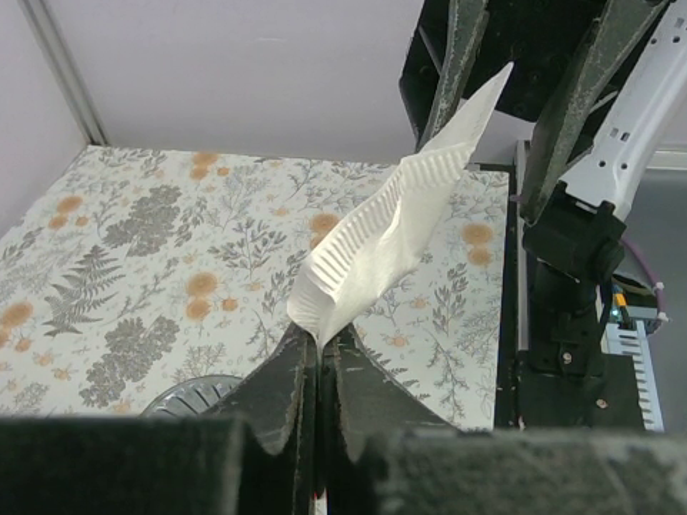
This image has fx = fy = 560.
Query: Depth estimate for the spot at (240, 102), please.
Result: 89 cm
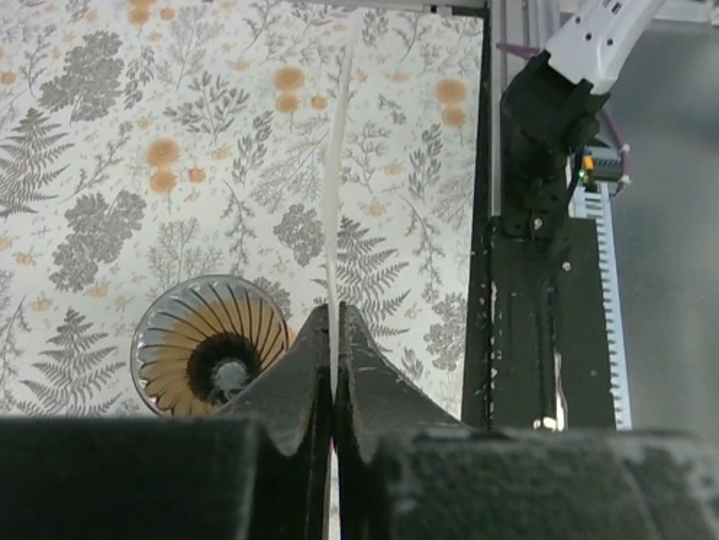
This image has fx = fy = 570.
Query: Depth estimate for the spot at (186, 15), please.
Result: 75 cm
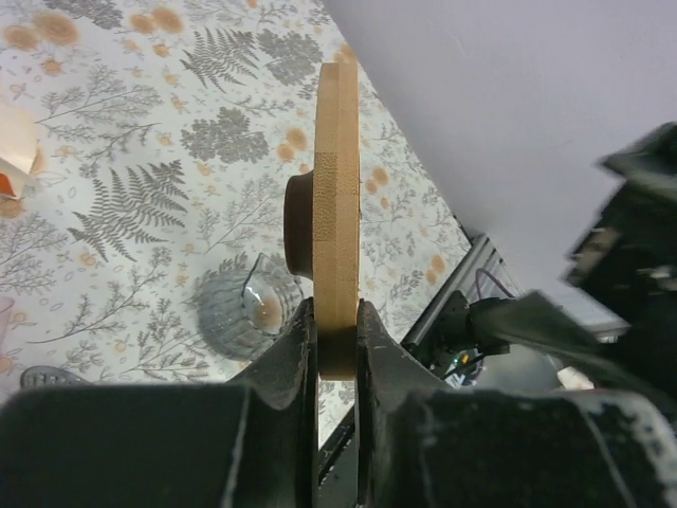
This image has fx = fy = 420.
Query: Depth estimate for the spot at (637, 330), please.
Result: 23 cm
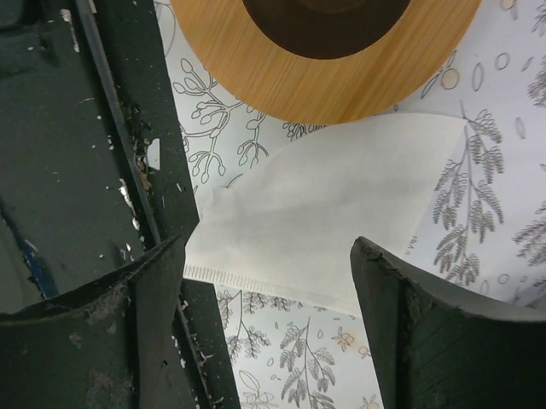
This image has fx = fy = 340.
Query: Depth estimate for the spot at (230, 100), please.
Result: 15 cm
